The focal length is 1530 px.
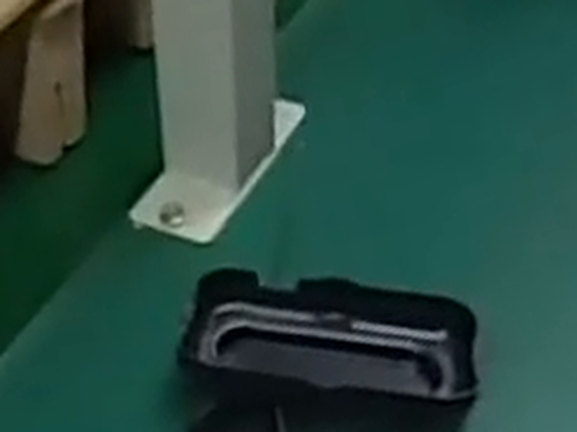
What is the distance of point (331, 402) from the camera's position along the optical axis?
1.886ft

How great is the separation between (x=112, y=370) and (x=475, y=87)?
24.2cm

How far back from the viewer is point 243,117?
0.646m

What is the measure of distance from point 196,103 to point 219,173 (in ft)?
0.119

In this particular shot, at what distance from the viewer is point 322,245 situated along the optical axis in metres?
0.655

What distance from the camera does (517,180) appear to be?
690 mm

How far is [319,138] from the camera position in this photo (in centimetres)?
70.5

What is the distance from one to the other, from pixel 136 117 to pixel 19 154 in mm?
56

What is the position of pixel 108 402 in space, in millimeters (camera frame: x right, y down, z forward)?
(-69, 72, 586)

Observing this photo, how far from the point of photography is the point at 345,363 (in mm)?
596

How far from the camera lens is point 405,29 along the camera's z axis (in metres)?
0.767

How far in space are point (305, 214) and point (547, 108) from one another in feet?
0.440

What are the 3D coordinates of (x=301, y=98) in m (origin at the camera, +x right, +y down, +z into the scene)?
(0.005, -0.054, 0.723)

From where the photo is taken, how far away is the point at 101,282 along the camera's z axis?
635mm

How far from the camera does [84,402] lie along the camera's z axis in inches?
23.12

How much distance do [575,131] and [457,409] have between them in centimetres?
18.4

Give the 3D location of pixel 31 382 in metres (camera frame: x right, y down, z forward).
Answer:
(-0.101, 0.065, 0.594)
